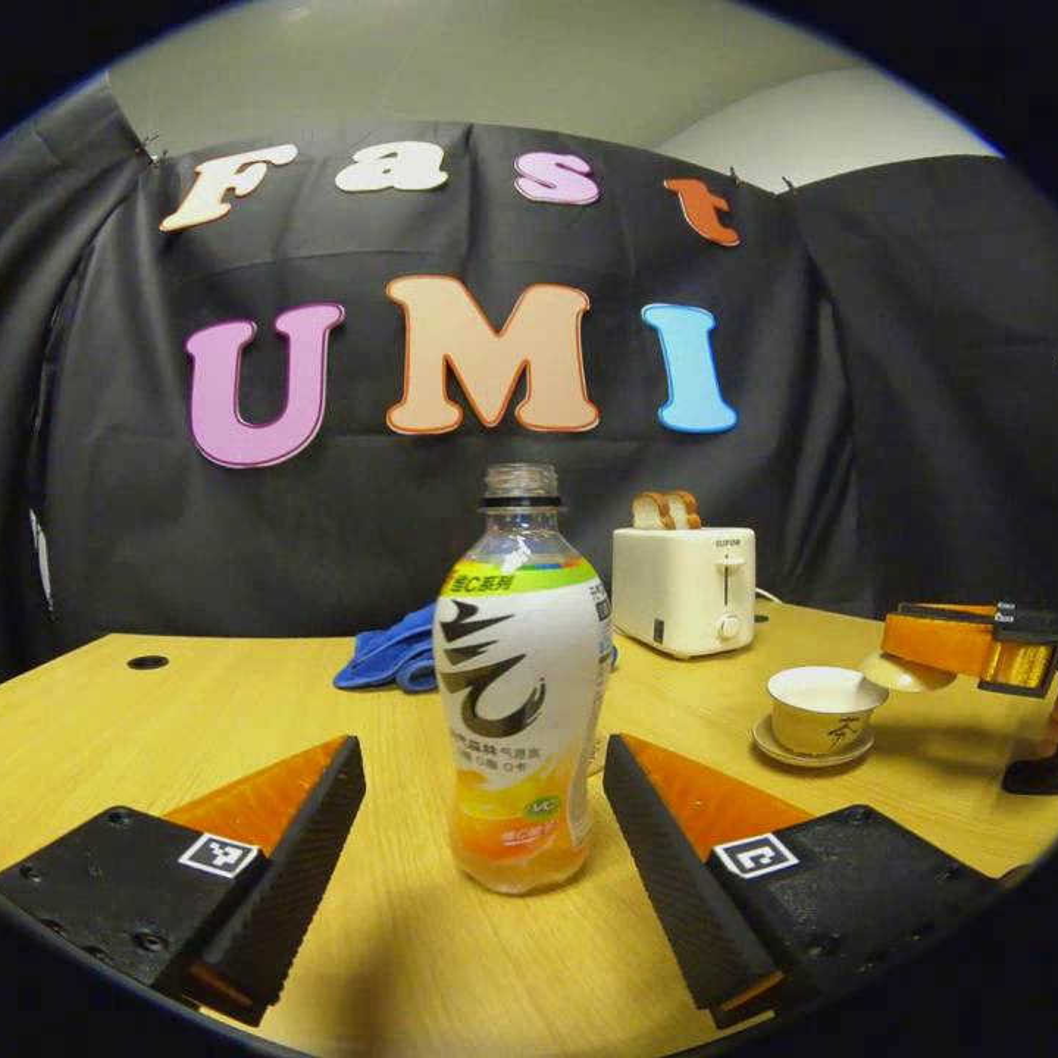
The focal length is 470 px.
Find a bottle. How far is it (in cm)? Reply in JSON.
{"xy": [523, 607], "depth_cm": 13.9}
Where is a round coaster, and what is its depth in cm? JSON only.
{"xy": [772, 747], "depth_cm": 25.3}
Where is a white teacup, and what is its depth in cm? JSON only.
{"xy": [823, 695], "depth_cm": 25.2}
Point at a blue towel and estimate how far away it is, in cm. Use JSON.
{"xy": [393, 656], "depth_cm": 49.3}
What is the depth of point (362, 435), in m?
0.781
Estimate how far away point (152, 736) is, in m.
0.303
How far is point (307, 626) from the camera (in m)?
0.787
